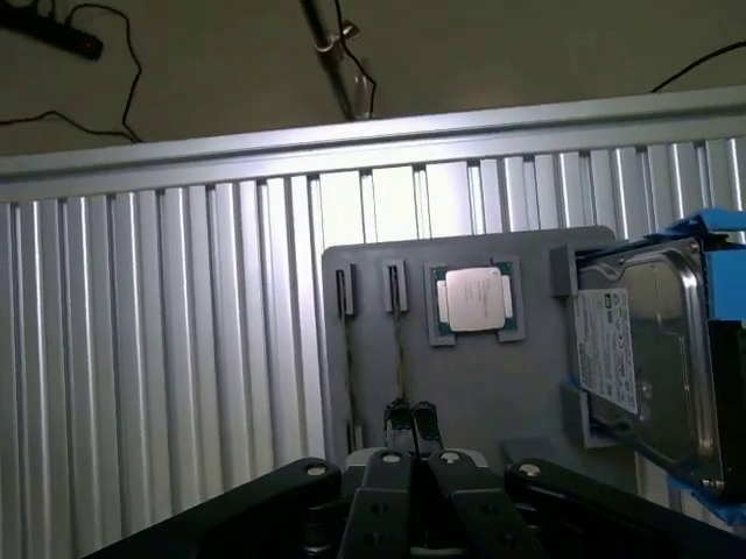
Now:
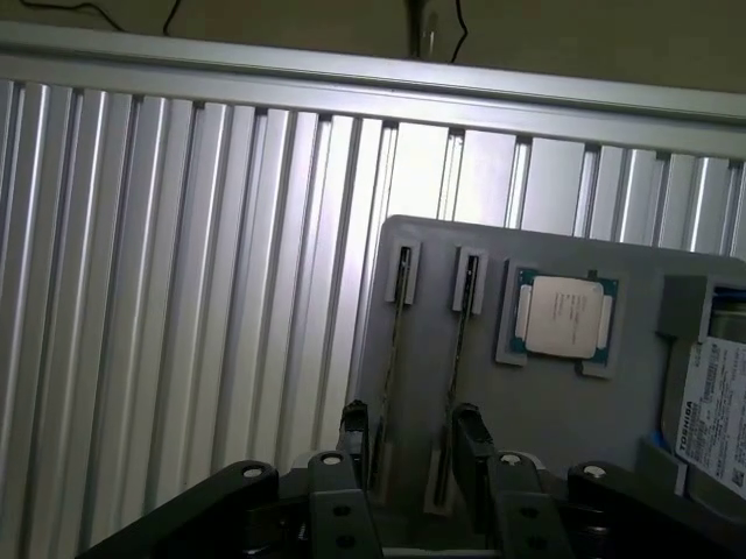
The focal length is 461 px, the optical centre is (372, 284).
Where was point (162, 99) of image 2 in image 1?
[130, 193]
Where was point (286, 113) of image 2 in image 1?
[230, 185]
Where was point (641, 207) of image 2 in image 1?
[521, 201]
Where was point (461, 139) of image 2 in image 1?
[371, 176]
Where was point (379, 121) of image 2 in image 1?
[303, 176]
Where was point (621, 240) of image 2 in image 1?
[511, 229]
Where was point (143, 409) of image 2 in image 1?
[159, 446]
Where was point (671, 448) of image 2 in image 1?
[579, 384]
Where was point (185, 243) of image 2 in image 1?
[169, 304]
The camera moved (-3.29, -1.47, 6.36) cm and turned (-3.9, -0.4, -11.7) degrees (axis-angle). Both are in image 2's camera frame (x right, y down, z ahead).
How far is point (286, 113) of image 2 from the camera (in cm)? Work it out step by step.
In image 1: (230, 185)
Lens distortion: small
Corrected for the turn = (230, 185) rotated by (3.9, 0.4, 11.7) degrees = (257, 125)
Disparity in x = 257 - 286 = -29 px
Pixels from centre = 257 - 372 = -115 px
Depth = (focal length * move right - pixels from centre * move ahead) / disparity = (461 * (-3.29) - (-115) * 6.36) / (-29) = (-1516.69 - (-731.4)) / (-29) = -785.29 / (-29) = 27.1 cm
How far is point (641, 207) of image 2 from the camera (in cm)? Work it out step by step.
In image 1: (521, 201)
Lens distortion: small
Corrected for the turn = (521, 201) rotated by (3.9, 0.4, 11.7) degrees = (544, 201)
Disparity in x = 544 - 641 = -97 px
Pixels from centre = 544 - 372 = 172 px
Depth = (focal length * move right - pixels from centre * move ahead) / disparity = (461 * (-3.29) - 172 * 6.36) / (-97) = (-1516.69 - 1093.92) / (-97) = -2610.61 / (-97) = 26.9 cm
